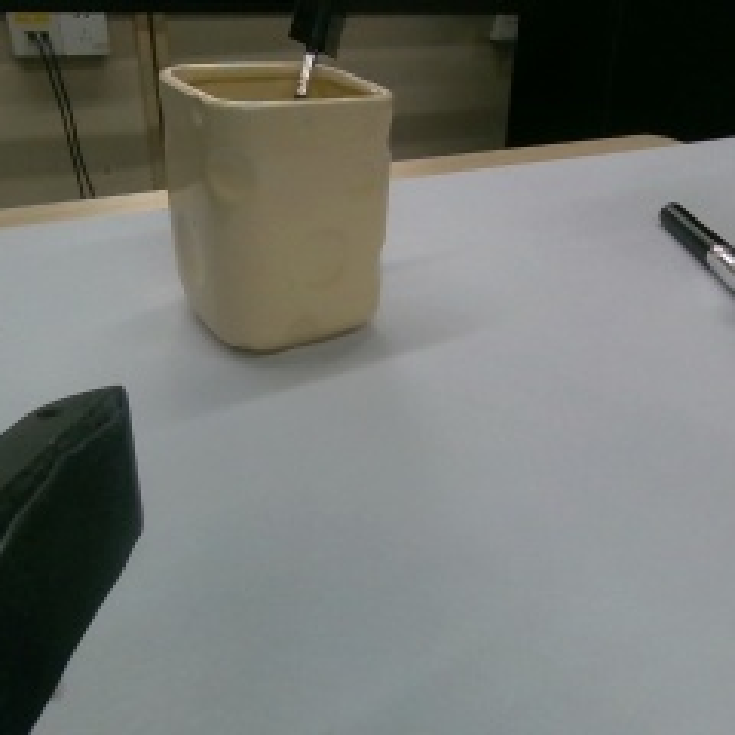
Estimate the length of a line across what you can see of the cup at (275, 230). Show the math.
Real size ≈ 13.5 cm
Edge pixels: (275, 65), (275, 350)
Size in the image = 350 - 65 = 285 px
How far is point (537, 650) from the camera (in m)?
0.185
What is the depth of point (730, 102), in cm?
126.2
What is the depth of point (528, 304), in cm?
35.8
